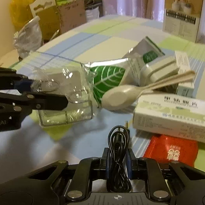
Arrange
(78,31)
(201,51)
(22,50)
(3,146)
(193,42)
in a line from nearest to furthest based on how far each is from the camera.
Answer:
1. (3,146)
2. (201,51)
3. (193,42)
4. (78,31)
5. (22,50)

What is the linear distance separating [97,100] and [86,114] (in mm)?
55

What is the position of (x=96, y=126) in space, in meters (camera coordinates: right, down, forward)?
(-0.008, 0.034, 0.206)

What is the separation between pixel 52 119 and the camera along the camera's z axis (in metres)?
0.179

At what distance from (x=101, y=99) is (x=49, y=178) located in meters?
0.166

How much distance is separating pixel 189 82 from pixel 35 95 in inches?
8.17

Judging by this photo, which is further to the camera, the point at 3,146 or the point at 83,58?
the point at 83,58

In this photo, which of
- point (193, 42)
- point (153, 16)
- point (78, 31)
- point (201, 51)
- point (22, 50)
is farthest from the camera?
point (153, 16)

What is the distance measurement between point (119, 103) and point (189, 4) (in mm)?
399

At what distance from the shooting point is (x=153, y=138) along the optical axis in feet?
0.555

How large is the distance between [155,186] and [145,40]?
0.300 m

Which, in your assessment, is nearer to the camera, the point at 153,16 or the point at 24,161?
the point at 24,161

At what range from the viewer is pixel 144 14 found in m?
1.225

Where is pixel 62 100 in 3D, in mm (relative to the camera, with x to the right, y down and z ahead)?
(-44, -2, 157)

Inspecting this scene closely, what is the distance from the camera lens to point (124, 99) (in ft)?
0.666

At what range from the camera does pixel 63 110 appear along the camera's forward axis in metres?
0.176

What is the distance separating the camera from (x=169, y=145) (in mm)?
149

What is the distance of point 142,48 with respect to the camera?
27.1 centimetres

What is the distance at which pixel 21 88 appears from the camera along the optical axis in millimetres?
178

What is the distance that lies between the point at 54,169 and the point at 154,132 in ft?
0.418

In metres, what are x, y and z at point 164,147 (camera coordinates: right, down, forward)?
(0.070, 0.050, 0.149)

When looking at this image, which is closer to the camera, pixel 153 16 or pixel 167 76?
pixel 167 76

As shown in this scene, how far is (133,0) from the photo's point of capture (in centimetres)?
118.7
